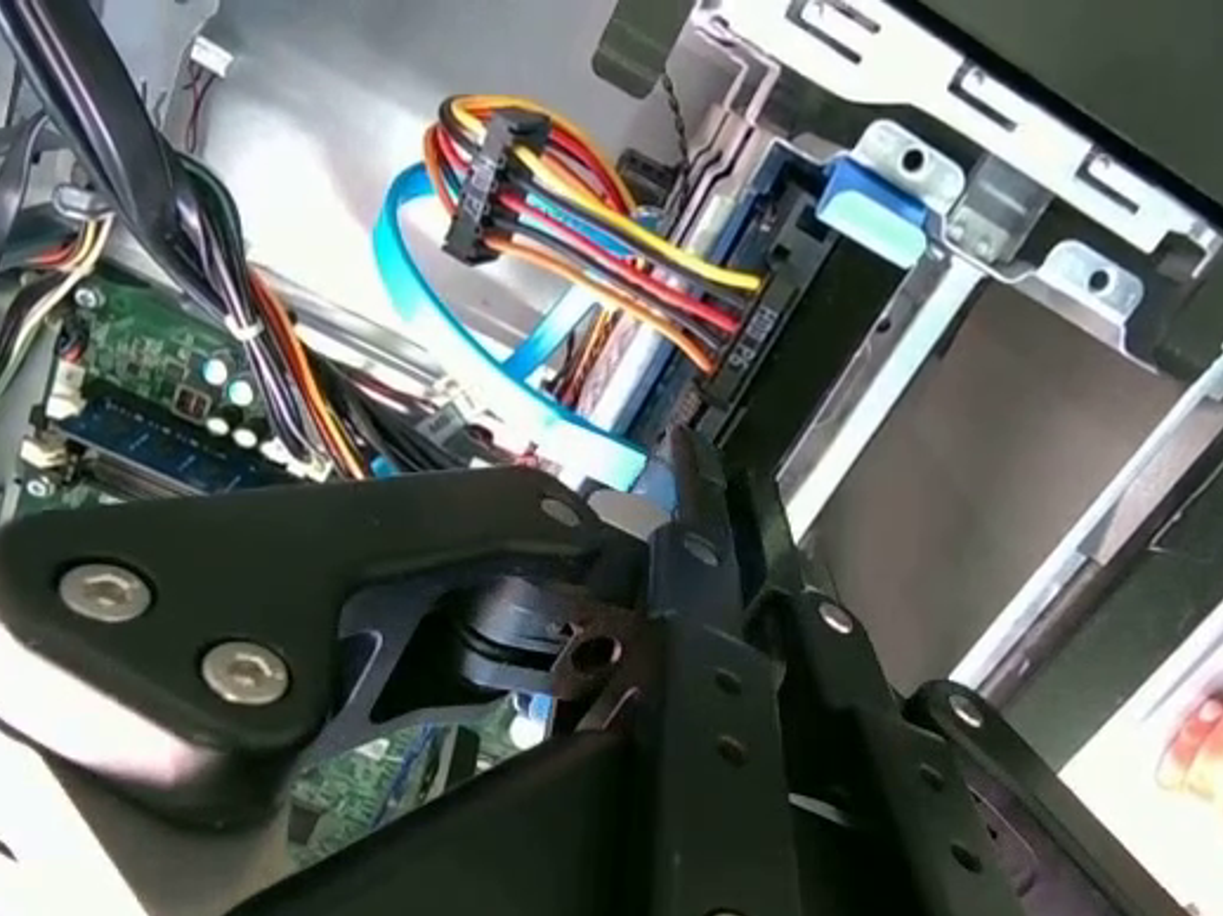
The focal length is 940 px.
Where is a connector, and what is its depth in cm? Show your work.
Location: (513, 128)
Endpoints: (460, 257), (527, 112)
Size in the image = √((527 − 460)² + (257 − 112)²) = 160 px
True size ≈ 2.5 cm
Depth = focal length × true size ÷ size in the image = 940 × 2.5 ÷ 160 = 14.7 cm
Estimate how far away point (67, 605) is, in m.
0.07
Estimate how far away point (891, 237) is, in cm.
13.9
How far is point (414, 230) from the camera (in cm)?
29.3
